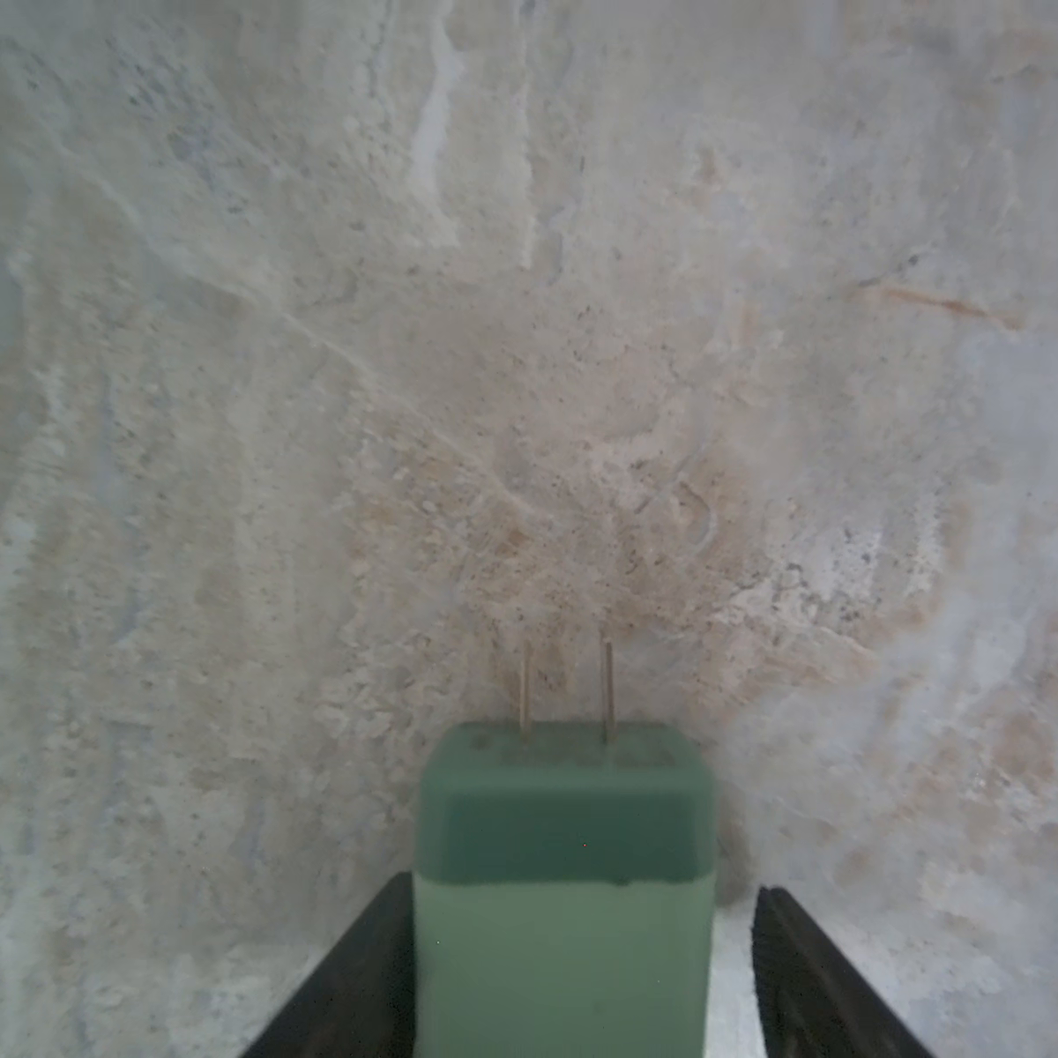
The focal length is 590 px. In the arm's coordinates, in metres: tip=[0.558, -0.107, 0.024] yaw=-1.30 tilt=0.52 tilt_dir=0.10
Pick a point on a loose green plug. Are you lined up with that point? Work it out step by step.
Loose green plug: pixel (565, 806)
Going straight down, the gripper lands at: (596, 888)
Error right in the image ≈ -0.006 m
Error up in the image ≈ 0.019 m
Image right, in the arm's axes = (cos(yaw), sin(yaw)) = (cos(-1.30), sin(-1.30)) = (0.267, -0.964)
Image up, in the arm's axes = (-sin(yaw), cos(yaw)) = (0.964, 0.267)
Move = error right × image right + error up × image up = -0.006 × (0.267, -0.964) + 0.019 × (0.964, 0.267) = (0.017, 0.011) m
New position = tip + move = (0.558, -0.107) + (0.017, 0.011) = (0.575, -0.096) m
Distance to move = √(0.017² + 0.011²) = 0.02025 m
Lined up (within 0.02 m)? 0.02025 ≥ 0.02, so no
